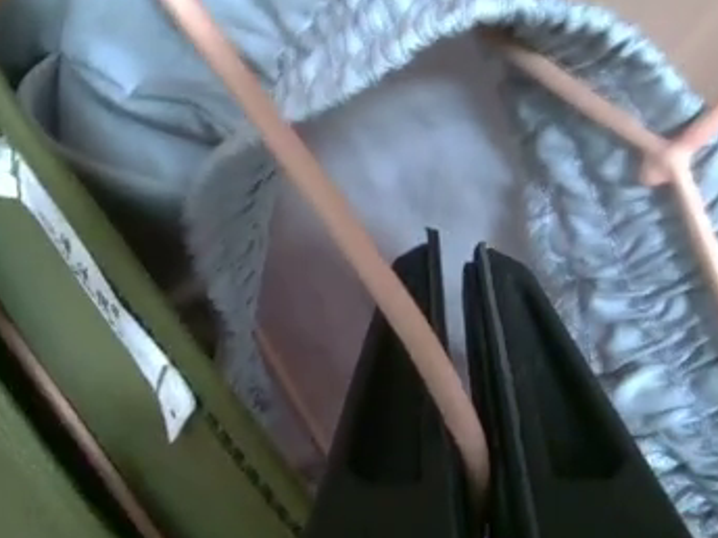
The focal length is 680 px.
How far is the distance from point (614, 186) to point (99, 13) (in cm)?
20.3

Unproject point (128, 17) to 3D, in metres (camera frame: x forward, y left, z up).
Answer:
(0.249, 0.080, 0.088)

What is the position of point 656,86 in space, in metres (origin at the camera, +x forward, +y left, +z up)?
(0.124, -0.055, 0.034)

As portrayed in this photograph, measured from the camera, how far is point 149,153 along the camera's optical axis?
23.5 centimetres

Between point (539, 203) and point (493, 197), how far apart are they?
2.2 cm

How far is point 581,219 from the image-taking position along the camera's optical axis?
15.2cm

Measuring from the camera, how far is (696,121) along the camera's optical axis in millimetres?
123

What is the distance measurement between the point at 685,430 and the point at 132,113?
199 mm

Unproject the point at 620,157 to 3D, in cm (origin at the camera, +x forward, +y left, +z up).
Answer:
(13.8, -5.4, 2.3)

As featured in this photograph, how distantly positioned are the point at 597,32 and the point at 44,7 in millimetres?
232

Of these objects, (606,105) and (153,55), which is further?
(153,55)

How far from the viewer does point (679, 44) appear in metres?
0.35

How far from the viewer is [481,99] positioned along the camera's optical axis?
0.17 meters

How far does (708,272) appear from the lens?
0.13 metres

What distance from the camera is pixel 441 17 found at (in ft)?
0.44

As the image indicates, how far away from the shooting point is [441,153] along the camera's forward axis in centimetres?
18.7

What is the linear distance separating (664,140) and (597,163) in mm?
17

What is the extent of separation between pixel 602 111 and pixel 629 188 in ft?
0.06

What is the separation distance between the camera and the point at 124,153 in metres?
0.24
